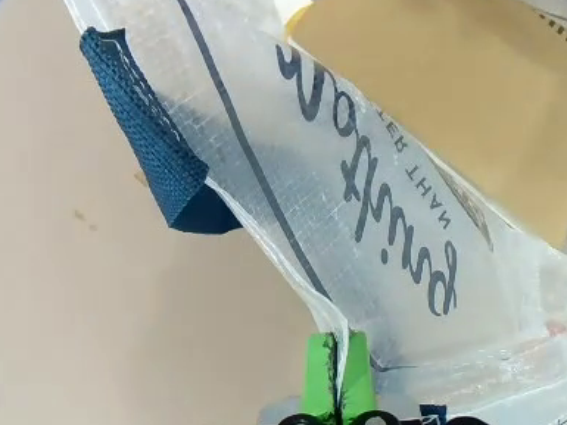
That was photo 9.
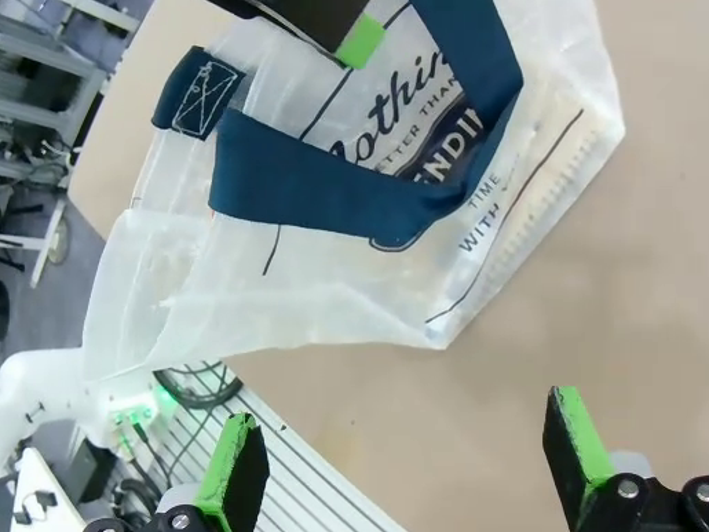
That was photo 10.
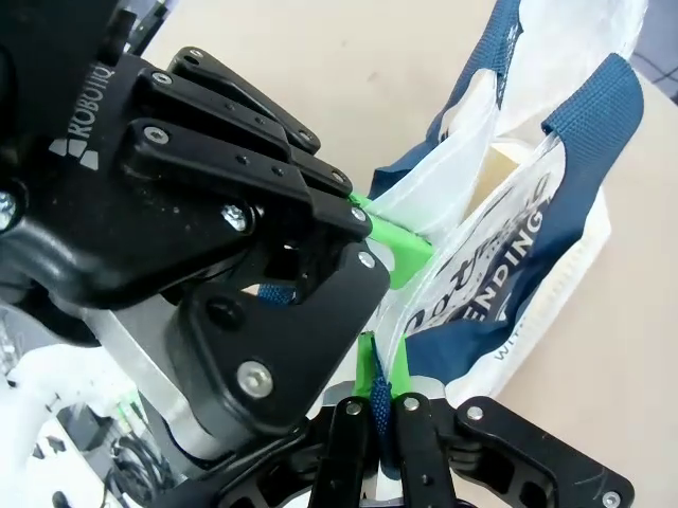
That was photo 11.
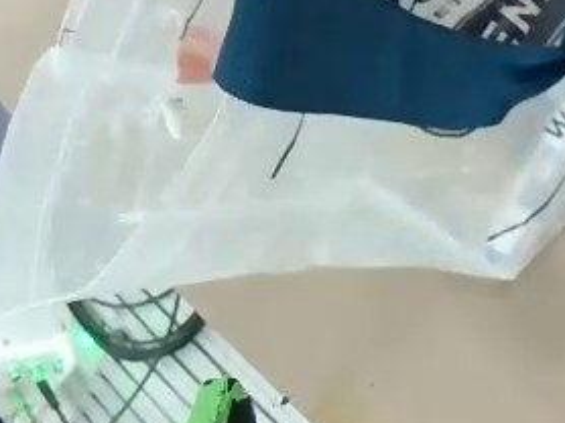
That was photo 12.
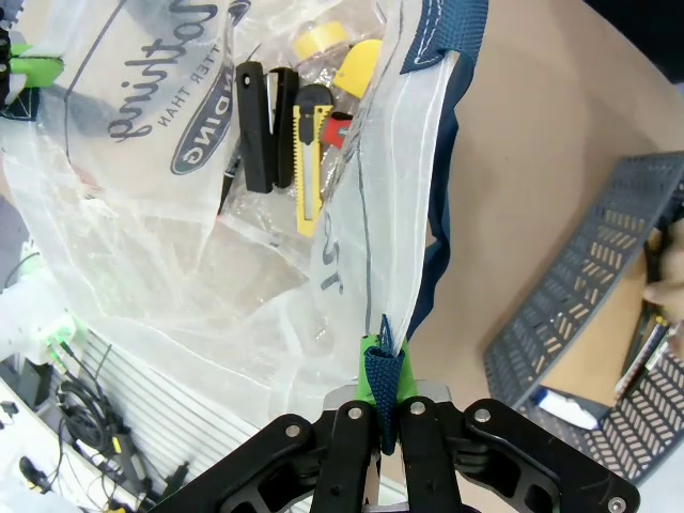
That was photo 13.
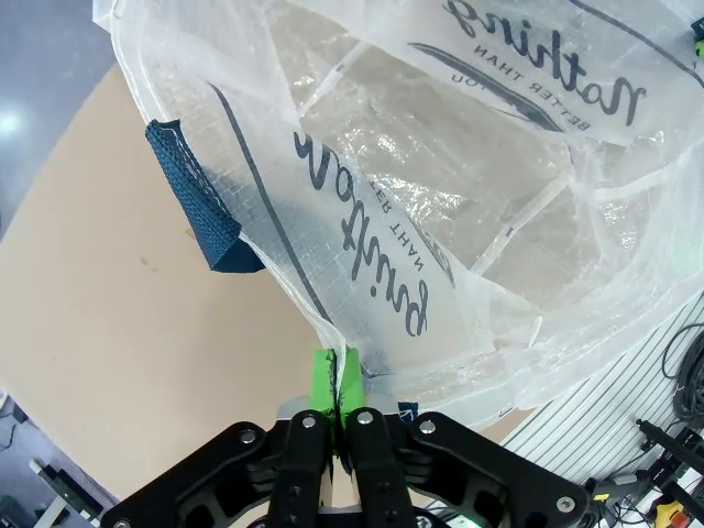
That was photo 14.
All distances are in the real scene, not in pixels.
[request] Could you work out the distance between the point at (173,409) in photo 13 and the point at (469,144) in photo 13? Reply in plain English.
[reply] Just about 15.2 inches.
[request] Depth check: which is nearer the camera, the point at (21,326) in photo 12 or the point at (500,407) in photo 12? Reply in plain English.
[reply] The point at (500,407) in photo 12 is in front.
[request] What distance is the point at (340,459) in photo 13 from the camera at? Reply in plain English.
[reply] I'd say 3.3 inches.
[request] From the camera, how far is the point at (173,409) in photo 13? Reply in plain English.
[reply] Approximately 14.2 inches.
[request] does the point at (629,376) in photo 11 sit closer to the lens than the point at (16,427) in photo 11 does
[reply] yes
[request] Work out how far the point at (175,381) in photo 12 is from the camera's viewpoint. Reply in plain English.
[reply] Looks like 26.5 inches.
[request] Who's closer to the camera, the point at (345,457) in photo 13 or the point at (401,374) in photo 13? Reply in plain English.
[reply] The point at (345,457) in photo 13 is nearer.
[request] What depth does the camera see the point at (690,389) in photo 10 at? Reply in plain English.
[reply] About 12.7 inches.
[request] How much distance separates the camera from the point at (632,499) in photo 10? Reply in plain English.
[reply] Somewhere near 2.9 inches.
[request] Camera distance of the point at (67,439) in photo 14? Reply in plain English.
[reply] About 15.6 inches.
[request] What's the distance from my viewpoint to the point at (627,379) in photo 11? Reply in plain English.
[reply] It's about 11.4 inches away.
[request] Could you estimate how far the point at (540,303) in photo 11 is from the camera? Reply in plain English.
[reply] Approximately 13.0 inches.
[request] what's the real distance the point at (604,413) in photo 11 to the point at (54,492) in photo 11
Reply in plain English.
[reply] The distance is about 45.5 inches.
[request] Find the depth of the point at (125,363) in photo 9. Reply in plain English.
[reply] I'd say 16.0 inches.
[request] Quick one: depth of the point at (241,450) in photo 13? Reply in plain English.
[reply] It's 3.4 inches away.
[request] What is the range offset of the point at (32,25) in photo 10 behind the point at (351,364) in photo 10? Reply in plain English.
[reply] by 49.6 inches
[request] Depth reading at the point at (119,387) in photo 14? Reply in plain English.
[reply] That's 15.2 inches.
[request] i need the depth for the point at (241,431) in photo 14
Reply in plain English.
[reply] Somewhere near 4.0 inches.
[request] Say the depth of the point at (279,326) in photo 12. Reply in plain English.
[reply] About 19.7 inches from the camera.
